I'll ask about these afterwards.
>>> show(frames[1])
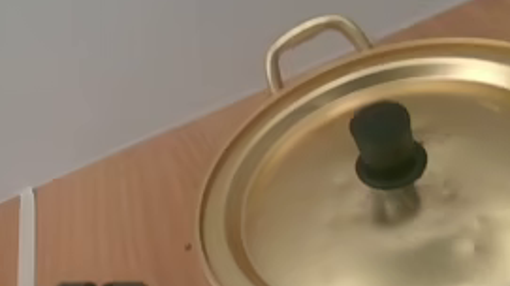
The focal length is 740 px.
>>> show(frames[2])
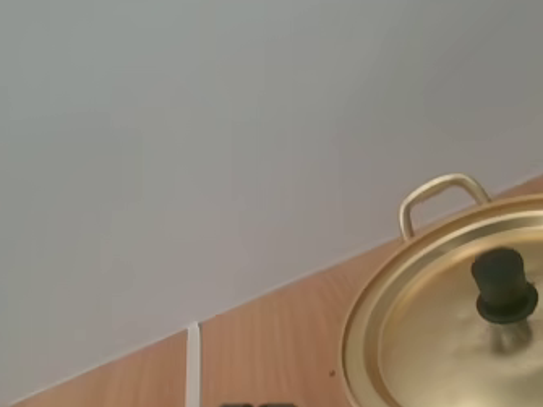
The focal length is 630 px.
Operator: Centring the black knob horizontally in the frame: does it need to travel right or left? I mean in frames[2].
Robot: Left.
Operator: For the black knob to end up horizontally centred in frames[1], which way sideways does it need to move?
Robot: Left.
